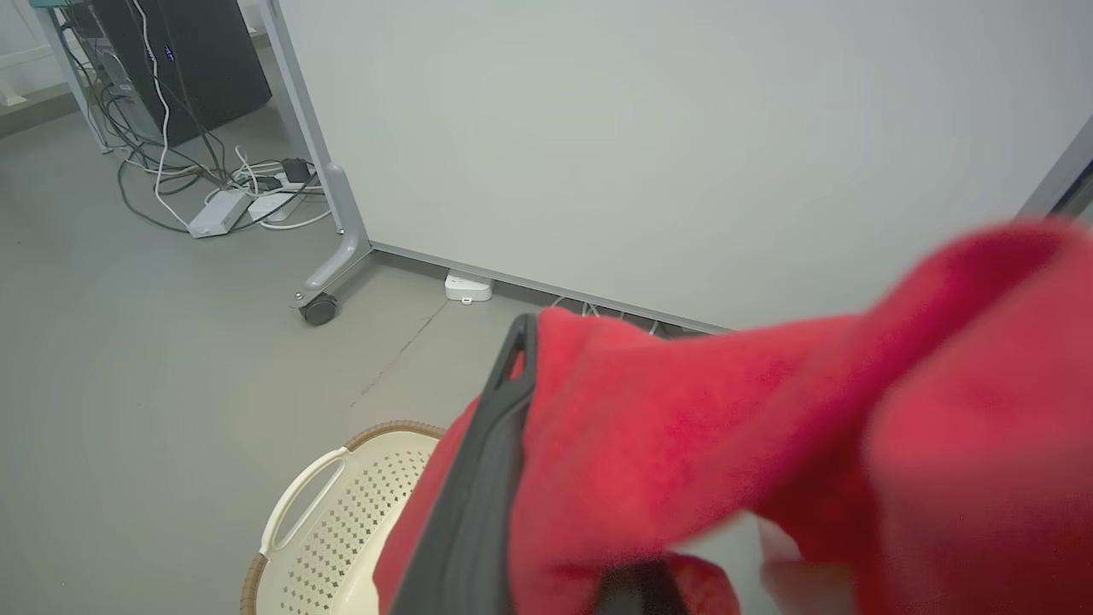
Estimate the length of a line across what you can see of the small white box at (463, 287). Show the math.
Actual span ≈ 9.4 cm
Edges: (445, 283), (491, 295)
Apparent span = √((491 - 445)² + (295 - 283)²) = 48 px
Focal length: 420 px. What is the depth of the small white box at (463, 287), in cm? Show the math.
Depth = focal length · actual span / apparent span = 420 · 9.4 / 48 = 82.2 cm
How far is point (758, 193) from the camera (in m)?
0.52
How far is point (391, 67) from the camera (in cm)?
58.9
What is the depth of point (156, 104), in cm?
127.1
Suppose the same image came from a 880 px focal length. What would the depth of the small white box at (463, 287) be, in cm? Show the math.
Depth = focal length · actual span / apparent span = 880 · 9.4 / 48 = 172.3 cm
